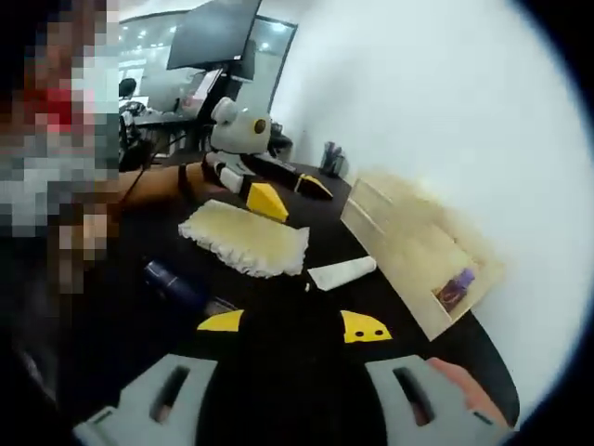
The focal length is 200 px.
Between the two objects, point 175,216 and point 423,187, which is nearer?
point 175,216

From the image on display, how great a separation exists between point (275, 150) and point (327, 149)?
816 millimetres

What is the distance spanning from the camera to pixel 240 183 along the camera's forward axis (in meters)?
0.205

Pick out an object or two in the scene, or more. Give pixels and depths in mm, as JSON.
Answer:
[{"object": "yellow frilly cloth", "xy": [246, 237], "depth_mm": 287}, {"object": "dark blue bottle", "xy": [177, 283], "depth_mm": 175}]

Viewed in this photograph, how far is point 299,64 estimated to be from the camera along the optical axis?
145.8 centimetres

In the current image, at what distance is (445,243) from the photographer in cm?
30.7

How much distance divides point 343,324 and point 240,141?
0.242 meters

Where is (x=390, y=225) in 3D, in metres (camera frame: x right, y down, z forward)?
(0.173, 0.006, 0.328)

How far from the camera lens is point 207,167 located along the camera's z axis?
9.87 inches

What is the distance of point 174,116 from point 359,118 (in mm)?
808

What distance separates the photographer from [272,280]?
0.253 meters

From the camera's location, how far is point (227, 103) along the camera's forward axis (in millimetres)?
218

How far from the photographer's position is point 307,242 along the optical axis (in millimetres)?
353

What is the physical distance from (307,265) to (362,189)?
0.212m

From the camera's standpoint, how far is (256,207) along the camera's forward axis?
196 millimetres

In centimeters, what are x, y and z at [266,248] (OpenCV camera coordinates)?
(-4.0, 3.8, 27.9)

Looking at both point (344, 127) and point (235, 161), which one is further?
point (344, 127)

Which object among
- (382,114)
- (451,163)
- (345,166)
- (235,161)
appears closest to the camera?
(235,161)
